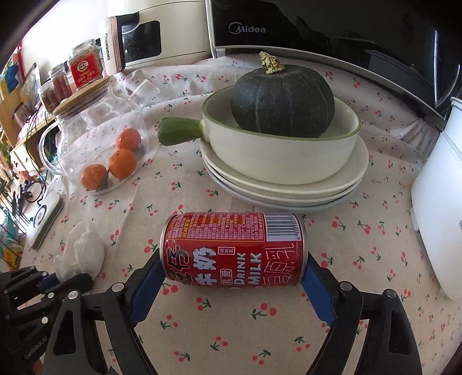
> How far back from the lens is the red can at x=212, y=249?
It's roughly 9.3 cm from the lens.
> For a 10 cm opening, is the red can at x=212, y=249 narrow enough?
Yes
